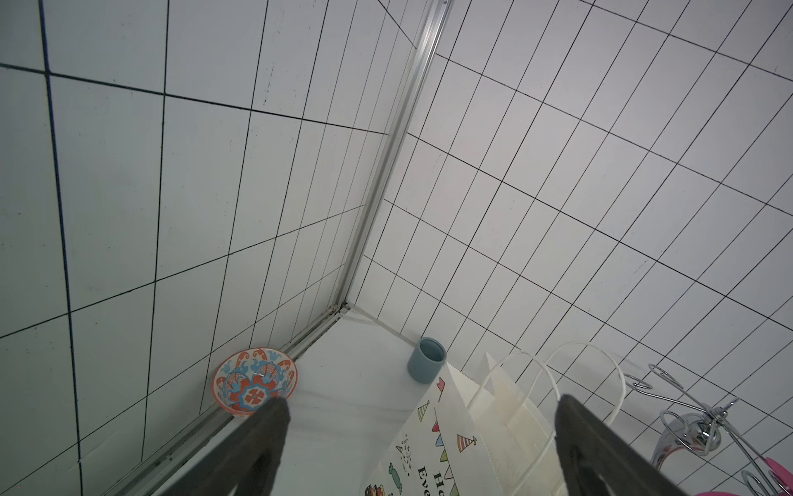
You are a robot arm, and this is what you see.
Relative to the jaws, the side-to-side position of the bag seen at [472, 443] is 6 centimeters to the right.
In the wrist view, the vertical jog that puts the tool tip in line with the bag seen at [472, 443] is 19 centimeters down.
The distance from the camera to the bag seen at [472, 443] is 27 centimeters.
